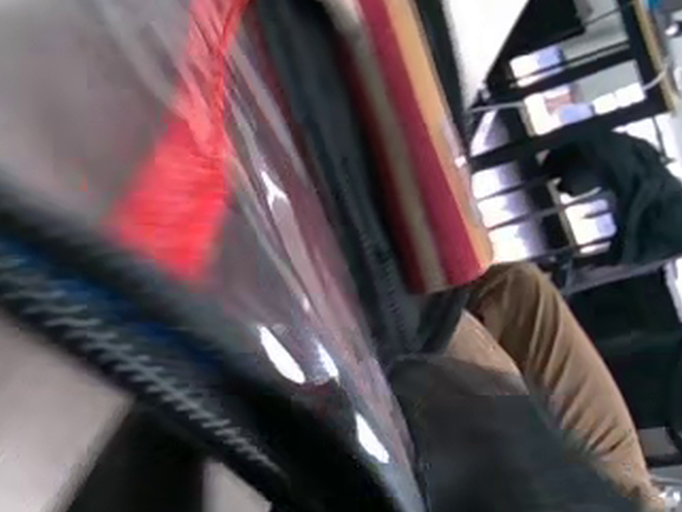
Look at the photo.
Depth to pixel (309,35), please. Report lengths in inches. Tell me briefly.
The camera sees pixel (309,35) at a depth of 8.0in.
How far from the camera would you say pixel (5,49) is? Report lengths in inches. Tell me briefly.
The distance from the camera to pixel (5,49) is 4.9in.
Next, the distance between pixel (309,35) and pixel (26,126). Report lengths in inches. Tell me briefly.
A straight line from pixel (309,35) to pixel (26,126) would be 3.7in long.
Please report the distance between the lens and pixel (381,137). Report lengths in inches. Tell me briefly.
The estimated depth of pixel (381,137) from the camera is 8.8in.
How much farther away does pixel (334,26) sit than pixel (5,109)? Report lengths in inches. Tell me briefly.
The extra depth of pixel (334,26) over pixel (5,109) is 3.7in.
